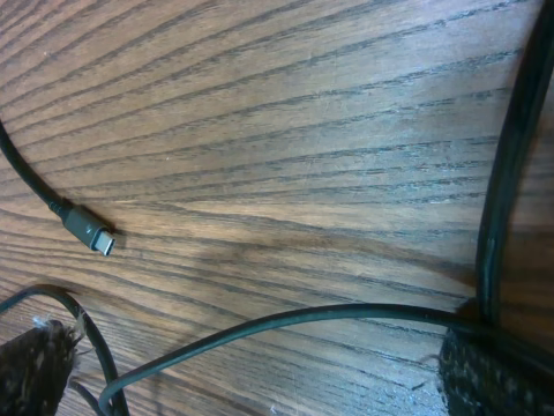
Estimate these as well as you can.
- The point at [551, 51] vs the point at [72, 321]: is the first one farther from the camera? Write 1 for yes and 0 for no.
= 0
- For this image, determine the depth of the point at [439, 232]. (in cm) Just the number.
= 9
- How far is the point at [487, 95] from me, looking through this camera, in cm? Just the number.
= 8
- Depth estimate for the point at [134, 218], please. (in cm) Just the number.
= 15
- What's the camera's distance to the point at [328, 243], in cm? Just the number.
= 11
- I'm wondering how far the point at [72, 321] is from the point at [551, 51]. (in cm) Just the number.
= 21
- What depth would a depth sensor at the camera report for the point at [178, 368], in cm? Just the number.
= 15
